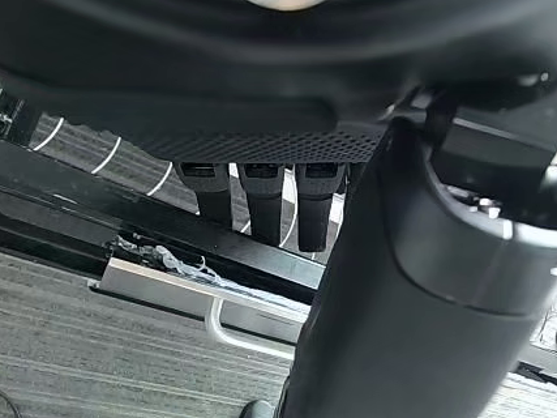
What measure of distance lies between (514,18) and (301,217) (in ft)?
0.412

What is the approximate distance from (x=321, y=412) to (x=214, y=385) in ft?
2.343

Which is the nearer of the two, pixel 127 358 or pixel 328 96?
pixel 328 96

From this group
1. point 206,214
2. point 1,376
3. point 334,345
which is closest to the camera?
point 334,345

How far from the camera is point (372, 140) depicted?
0.088 m

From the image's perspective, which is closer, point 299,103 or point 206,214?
point 299,103

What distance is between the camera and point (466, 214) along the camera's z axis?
0.055 m

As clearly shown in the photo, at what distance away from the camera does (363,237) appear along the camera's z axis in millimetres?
66

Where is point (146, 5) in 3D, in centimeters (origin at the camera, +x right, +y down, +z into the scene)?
(-1.5, -2.3, 4.9)

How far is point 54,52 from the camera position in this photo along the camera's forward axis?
0.055 m

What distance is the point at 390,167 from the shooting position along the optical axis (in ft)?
0.205

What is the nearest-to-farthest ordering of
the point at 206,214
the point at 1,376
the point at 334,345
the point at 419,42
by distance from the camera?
the point at 419,42 → the point at 334,345 → the point at 206,214 → the point at 1,376

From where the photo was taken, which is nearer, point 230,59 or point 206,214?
point 230,59

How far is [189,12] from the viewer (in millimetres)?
49

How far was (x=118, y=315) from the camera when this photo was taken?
26.71 inches

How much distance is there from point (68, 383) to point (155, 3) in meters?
0.731

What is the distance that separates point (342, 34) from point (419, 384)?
0.191 feet

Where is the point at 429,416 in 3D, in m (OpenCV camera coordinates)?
(0.029, 0.039, 0.071)

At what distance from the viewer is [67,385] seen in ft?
2.067

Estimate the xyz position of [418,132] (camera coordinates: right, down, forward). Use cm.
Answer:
(2.2, -1.2, 6.2)

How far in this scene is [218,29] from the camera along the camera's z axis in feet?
0.161

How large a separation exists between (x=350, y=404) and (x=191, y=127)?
60 mm

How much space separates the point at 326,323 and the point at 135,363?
696 mm
